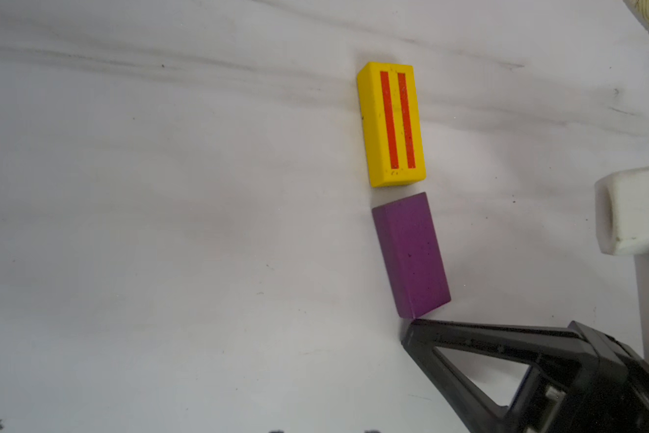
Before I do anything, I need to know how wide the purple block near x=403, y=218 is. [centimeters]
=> 3.1 centimeters
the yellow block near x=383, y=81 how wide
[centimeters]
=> 3.0 centimeters
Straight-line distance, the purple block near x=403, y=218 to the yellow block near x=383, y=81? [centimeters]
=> 6.6 centimeters
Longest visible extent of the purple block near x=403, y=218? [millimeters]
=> 58 millimeters
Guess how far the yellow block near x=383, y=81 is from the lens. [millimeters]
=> 169 millimeters
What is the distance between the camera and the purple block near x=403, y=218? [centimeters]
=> 17.3 centimeters
